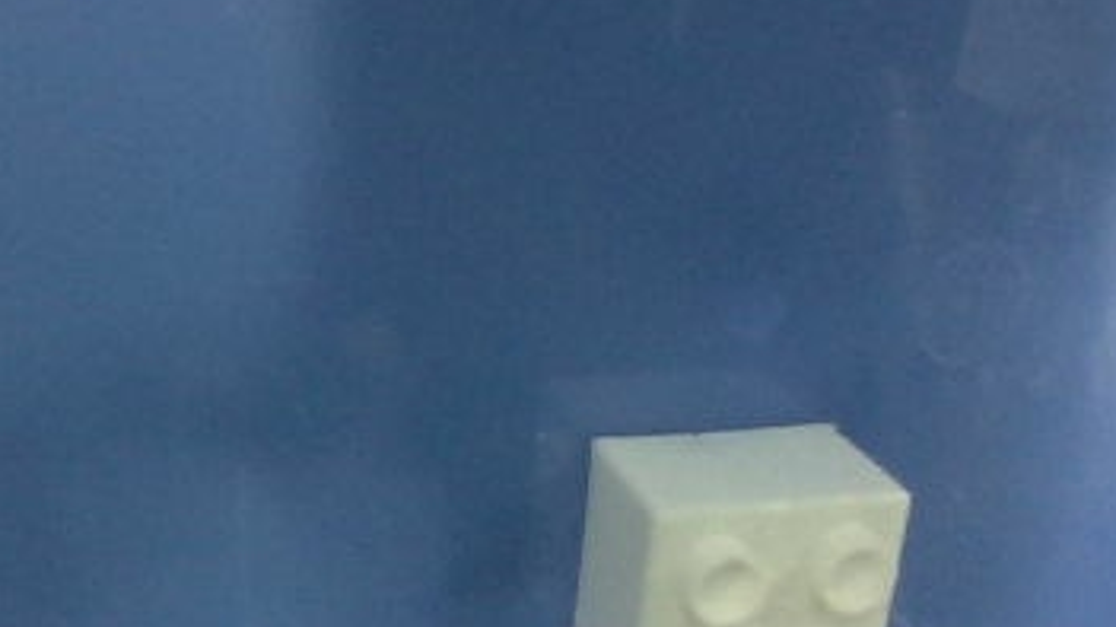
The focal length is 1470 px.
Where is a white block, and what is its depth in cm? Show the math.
Location: (742, 555)
Edges: (579, 598), (896, 578)
Size in pixels = sqrt((896 - 579)**2 + (598 - 578)**2) = 318 px
Physical size ~ 3.7 cm
Distance from the camera = focal length * physical size / size in pixels = 1470 * 3.7 / 318 = 17.1 cm
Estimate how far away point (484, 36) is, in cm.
16.2
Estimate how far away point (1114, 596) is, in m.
0.21
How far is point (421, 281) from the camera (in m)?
0.17
